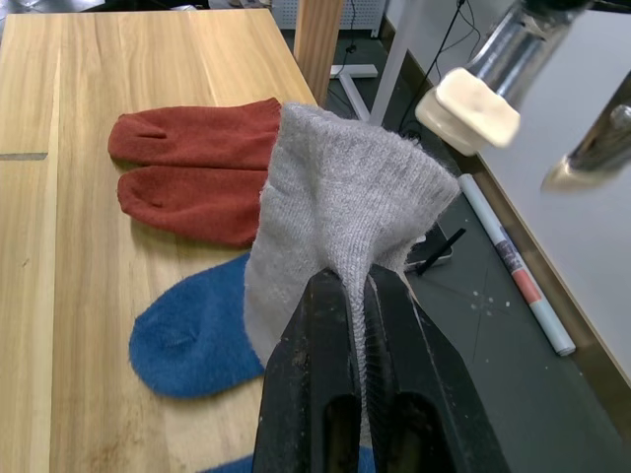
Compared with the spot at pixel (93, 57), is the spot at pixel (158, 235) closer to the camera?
Yes.
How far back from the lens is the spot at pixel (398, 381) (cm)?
6.1 centimeters.
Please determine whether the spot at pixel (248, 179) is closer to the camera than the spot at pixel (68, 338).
No.
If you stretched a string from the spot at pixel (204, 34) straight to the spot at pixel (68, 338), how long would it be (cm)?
38.5 centimeters.
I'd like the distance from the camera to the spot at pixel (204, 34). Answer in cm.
47.0 centimeters.
